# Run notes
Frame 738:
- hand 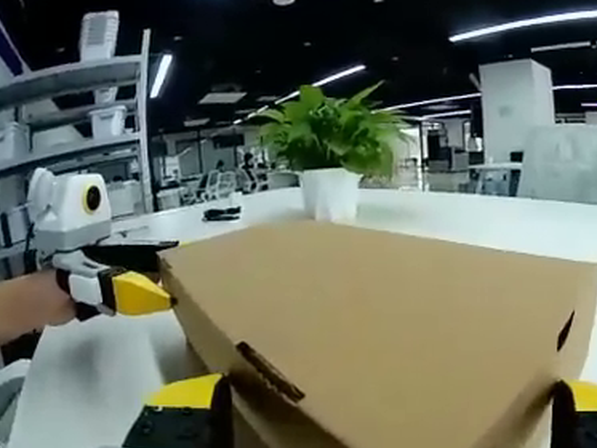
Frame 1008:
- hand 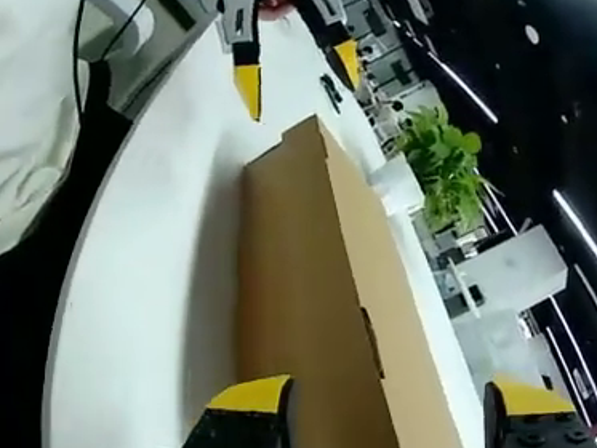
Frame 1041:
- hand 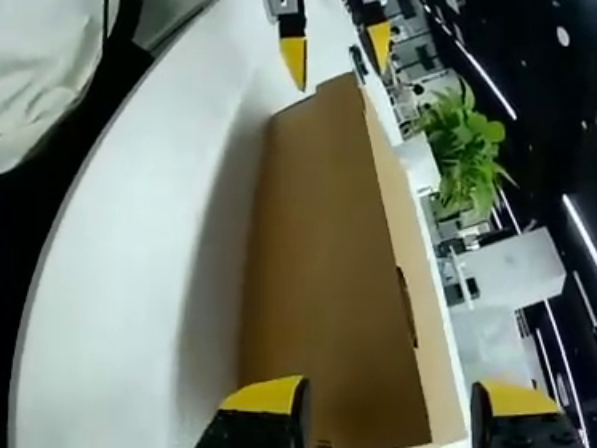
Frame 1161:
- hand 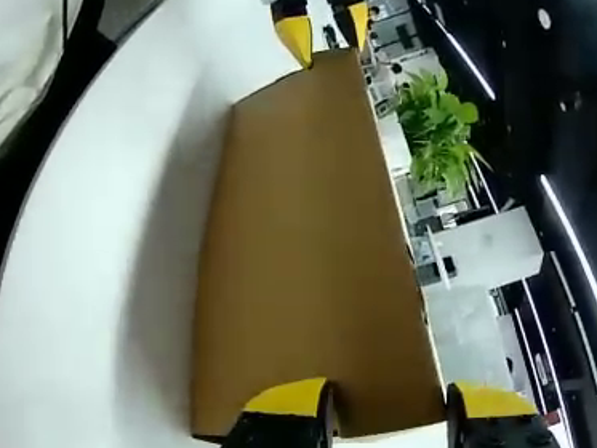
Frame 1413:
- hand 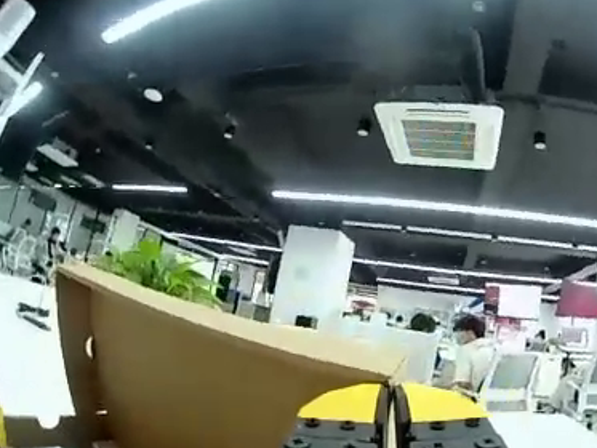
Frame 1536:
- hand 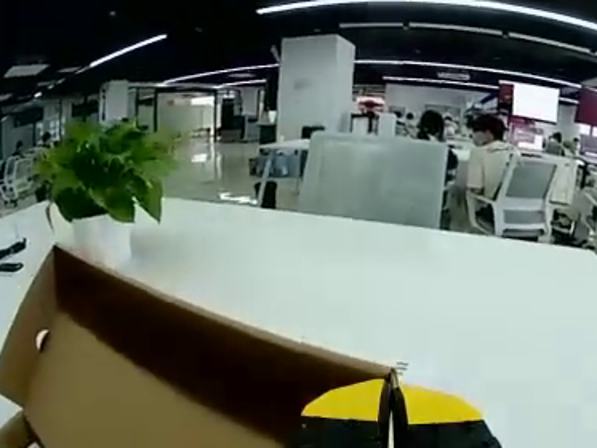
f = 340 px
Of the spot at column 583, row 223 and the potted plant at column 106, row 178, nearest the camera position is the potted plant at column 106, row 178.
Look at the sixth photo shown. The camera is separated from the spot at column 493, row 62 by 443 cm.
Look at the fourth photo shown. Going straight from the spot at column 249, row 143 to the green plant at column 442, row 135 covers 67 cm.
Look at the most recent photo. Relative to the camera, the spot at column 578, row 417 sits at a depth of 23 cm.
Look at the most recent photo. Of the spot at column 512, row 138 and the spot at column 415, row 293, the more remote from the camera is the spot at column 512, row 138.
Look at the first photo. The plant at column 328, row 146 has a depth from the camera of 73 cm.
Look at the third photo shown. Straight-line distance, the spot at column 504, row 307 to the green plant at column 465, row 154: 71 cm.
